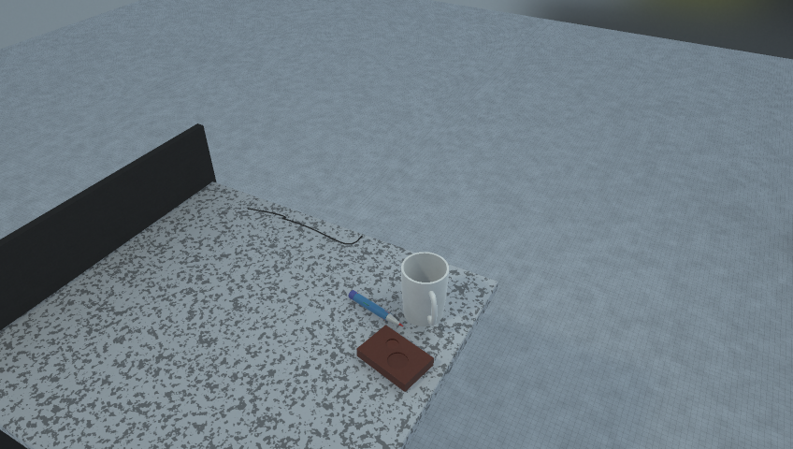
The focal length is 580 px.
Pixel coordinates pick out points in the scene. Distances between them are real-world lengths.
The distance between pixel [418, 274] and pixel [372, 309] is 11.5 centimetres.
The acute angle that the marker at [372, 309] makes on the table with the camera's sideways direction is 40 degrees.
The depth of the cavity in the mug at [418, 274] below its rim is 11.5 centimetres.
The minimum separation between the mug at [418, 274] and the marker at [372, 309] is 2.0 centimetres.
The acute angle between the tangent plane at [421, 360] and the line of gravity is 89 degrees.
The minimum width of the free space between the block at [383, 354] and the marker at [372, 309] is 2.1 centimetres.
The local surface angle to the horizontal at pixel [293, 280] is 0 degrees.
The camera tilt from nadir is 52 degrees.
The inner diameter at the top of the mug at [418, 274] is 8.3 centimetres.
